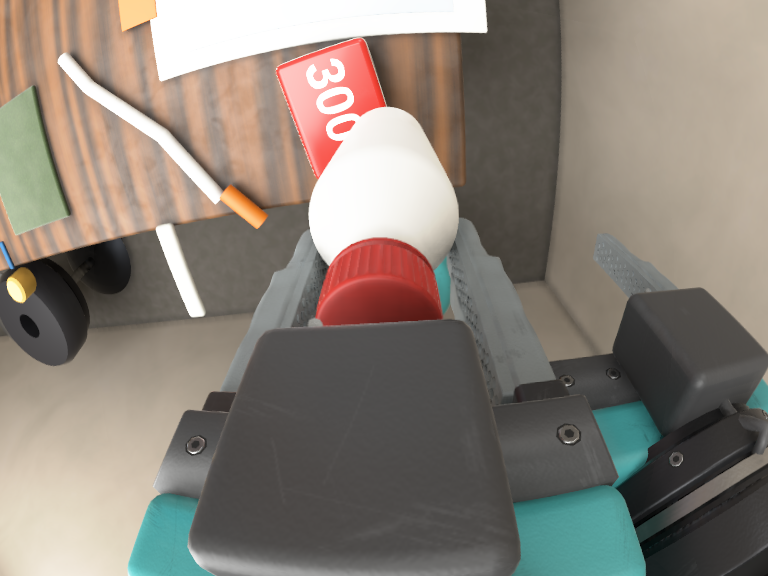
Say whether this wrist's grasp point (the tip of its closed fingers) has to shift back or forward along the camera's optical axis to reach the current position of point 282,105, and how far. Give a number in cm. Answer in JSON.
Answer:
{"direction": "forward", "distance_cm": 22.2}

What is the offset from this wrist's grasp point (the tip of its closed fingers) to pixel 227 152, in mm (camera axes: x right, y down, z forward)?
(-198, -147, 247)

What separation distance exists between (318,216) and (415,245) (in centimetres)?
3.9

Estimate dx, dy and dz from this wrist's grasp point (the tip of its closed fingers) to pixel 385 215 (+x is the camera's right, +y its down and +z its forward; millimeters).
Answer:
(-1, 1, -62)

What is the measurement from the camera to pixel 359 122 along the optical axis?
0.689ft

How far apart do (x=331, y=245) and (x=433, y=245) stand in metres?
0.032

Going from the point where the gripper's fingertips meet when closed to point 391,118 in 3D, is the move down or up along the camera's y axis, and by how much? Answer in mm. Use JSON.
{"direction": "up", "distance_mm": 71}

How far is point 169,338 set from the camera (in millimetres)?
1338

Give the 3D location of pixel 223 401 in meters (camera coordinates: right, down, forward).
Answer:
(-0.037, 0.026, 0.077)

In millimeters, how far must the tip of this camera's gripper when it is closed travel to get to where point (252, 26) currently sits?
350

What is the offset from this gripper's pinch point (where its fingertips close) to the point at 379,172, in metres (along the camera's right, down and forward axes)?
(-0.003, -0.015, -0.053)

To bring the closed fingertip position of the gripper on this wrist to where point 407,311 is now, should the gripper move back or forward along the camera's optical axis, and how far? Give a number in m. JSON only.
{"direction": "back", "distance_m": 0.086}

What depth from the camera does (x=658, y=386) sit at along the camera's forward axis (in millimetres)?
69

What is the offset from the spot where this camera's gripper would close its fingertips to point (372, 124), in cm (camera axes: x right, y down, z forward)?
(-0.7, -6.0, 0.6)

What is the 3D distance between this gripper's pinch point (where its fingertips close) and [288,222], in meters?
1.150

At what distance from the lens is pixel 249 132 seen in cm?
40.3

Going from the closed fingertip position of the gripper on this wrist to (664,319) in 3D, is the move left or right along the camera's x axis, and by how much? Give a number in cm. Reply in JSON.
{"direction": "right", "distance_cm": 6.7}

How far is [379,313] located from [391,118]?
147 millimetres

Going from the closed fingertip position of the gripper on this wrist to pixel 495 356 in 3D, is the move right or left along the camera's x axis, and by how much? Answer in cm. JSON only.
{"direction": "right", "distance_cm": 2.6}

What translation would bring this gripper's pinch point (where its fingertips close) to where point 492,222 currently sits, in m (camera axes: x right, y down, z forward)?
(0.394, -0.216, 1.128)
